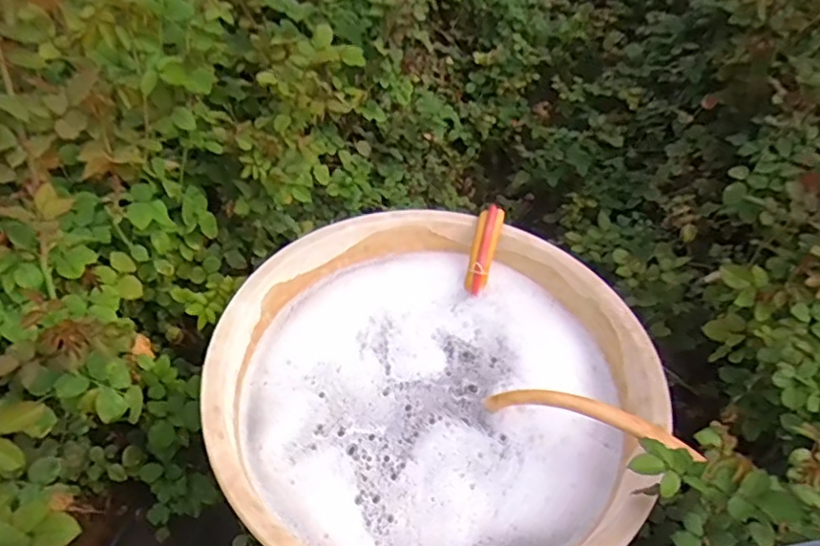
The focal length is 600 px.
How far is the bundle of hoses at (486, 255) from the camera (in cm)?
121.2
